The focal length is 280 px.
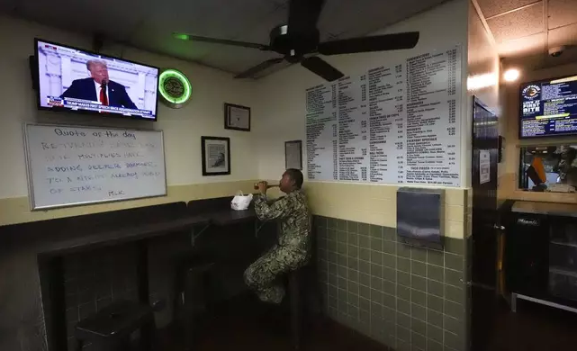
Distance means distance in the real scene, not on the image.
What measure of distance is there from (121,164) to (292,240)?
1.46 meters

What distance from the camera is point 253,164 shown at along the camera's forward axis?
10.4ft

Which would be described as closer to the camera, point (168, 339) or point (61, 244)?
point (61, 244)

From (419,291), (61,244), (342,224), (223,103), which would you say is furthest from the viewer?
(223,103)

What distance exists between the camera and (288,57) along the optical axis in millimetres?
1541

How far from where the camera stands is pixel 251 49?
94.2 inches

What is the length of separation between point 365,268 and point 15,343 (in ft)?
7.93

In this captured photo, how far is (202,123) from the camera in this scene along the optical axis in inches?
107

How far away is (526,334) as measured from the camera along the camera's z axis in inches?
93.2

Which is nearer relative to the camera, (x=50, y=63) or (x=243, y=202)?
(x=50, y=63)

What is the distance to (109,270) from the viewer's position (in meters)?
2.13

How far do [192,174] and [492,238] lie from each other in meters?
2.79

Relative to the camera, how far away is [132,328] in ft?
5.22

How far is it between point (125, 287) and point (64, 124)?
131 cm

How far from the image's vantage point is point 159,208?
232 cm

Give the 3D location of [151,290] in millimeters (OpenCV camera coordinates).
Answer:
(-1173, 984, 2371)

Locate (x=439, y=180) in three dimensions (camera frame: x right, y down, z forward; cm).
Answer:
(101, 3, 185)

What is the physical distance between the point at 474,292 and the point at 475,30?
5.91 feet

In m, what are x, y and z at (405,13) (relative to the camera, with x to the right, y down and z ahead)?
(0.80, -1.10, 1.89)

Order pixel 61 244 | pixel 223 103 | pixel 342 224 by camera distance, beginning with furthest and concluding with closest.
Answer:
1. pixel 223 103
2. pixel 342 224
3. pixel 61 244

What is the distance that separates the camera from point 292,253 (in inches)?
86.0

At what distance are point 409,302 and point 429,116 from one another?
134 cm

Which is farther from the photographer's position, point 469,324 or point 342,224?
point 342,224
